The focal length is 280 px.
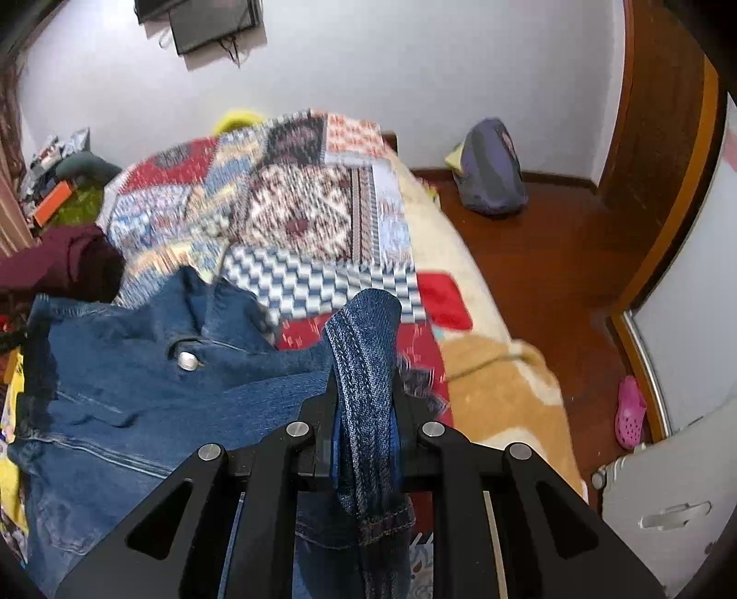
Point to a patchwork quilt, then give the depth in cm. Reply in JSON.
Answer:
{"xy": [295, 203], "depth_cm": 42.6}

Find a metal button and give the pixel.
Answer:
[187, 361]

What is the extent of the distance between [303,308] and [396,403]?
0.226 meters

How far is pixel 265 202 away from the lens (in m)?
0.421

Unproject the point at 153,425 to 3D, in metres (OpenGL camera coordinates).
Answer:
(-0.150, -0.087, -0.151)

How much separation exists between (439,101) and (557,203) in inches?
32.43

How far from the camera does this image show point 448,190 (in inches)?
50.19

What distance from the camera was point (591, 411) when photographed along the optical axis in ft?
1.979

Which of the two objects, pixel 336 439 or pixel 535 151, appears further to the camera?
pixel 535 151

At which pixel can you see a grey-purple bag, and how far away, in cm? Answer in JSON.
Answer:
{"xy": [493, 171], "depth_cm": 104.5}

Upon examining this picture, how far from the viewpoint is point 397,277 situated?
353 millimetres

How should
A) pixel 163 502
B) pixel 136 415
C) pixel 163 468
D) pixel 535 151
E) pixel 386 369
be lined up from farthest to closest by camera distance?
pixel 535 151 → pixel 136 415 → pixel 163 468 → pixel 386 369 → pixel 163 502

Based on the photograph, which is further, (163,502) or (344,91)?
(344,91)

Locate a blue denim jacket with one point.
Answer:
(138, 387)

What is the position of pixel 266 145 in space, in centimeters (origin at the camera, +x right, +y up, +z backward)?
(-20.8, 35.8, -53.5)

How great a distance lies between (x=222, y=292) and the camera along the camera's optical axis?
244mm

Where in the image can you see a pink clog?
[629,413]

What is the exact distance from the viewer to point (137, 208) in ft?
1.504

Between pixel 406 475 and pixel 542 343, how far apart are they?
912 millimetres

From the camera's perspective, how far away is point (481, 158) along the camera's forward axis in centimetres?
105.8

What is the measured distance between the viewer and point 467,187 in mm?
1130

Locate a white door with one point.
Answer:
(691, 323)

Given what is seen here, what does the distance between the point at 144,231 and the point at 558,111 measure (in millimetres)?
1792
